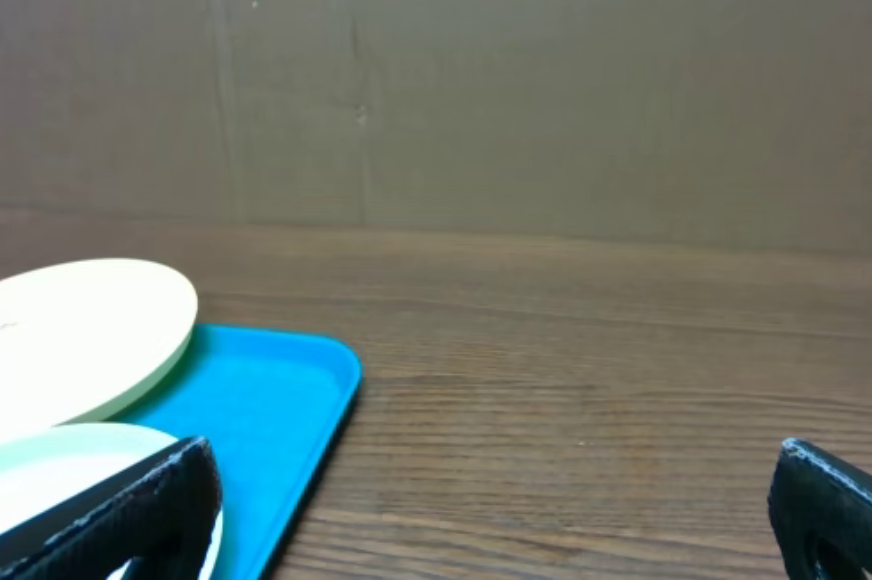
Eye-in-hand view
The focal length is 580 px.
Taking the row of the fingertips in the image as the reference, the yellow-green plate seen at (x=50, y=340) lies above it.
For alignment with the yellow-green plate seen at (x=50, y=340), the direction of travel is left.
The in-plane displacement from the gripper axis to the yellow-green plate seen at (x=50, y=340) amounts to 315 millimeters to the left and 151 millimeters down.
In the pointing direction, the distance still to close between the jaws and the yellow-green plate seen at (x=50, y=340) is 270 millimeters.
